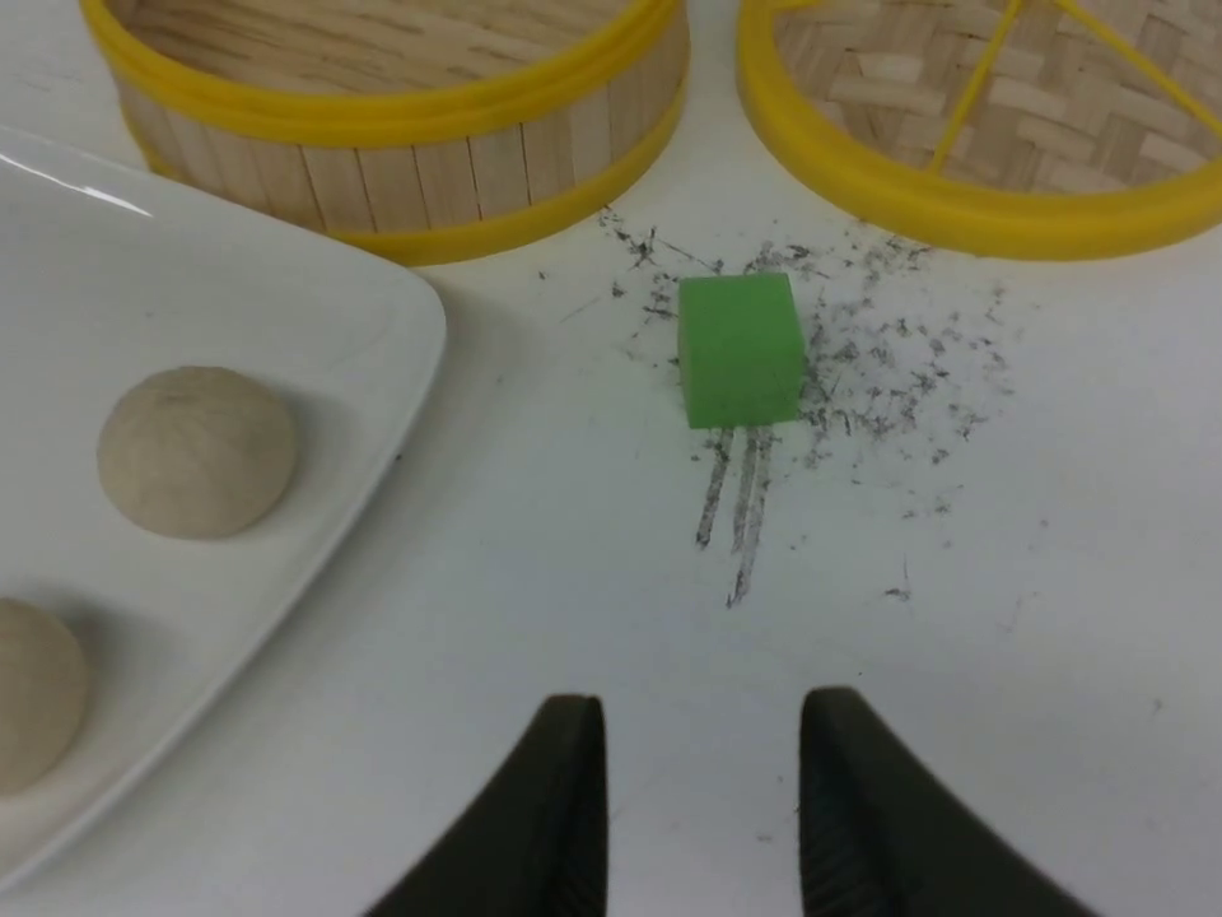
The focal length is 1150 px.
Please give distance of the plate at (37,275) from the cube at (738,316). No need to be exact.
10 inches

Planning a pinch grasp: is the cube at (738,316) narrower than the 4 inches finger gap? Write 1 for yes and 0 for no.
1

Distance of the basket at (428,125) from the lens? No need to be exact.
14 inches

